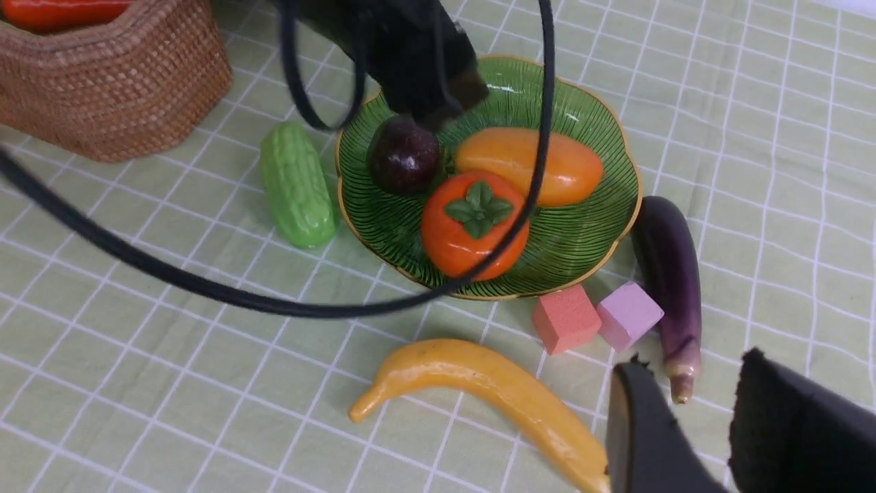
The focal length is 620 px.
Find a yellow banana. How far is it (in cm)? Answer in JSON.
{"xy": [493, 389], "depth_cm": 42.7}
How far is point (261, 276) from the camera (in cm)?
49.3
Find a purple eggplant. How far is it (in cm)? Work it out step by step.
Position in the image: (667, 274)
Endpoints: (653, 196), (693, 385)
Apparent size = √((693 − 653)² + (385 − 196)²) = 193 px
Real size ≈ 15.5 cm
Distance = focal length × real size ÷ apparent size = 620 × 15.5 ÷ 193 = 49.8 cm
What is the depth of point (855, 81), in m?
0.64
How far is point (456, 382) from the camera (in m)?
0.43
